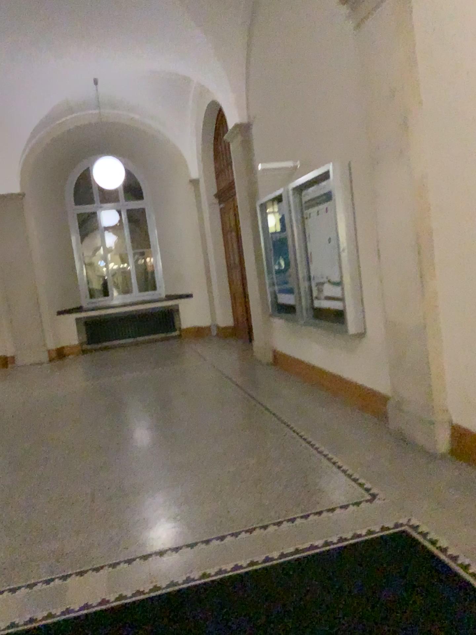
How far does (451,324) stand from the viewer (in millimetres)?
3424

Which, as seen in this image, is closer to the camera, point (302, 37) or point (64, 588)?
point (64, 588)

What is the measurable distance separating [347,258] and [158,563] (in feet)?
9.84

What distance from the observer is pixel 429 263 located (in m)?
3.50

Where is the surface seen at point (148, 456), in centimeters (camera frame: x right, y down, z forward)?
(-72, 119, 429)

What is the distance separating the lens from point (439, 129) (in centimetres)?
324

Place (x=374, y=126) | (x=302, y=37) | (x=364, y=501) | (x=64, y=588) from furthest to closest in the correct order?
(x=302, y=37) → (x=374, y=126) → (x=364, y=501) → (x=64, y=588)

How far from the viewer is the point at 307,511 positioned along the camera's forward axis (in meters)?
3.06

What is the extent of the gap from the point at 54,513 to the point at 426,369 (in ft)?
8.72

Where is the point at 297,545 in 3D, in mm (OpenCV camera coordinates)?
(310, 1203, 2701)

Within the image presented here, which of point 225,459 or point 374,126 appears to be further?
point 225,459

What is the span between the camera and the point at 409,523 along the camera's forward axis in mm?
2785

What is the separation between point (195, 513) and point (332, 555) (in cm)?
94

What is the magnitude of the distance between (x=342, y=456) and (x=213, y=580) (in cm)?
161

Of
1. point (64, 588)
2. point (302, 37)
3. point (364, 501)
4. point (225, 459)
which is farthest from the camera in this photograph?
point (302, 37)

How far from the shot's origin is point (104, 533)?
3.09 metres

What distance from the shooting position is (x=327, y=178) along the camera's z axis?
4711 millimetres

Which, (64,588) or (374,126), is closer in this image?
(64,588)

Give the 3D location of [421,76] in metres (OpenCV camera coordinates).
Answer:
(1.17, -1.48, 3.34)

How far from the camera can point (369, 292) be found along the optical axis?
447 centimetres

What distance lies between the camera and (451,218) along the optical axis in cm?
327

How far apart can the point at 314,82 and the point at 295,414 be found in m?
3.07

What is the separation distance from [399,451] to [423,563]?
1419 mm
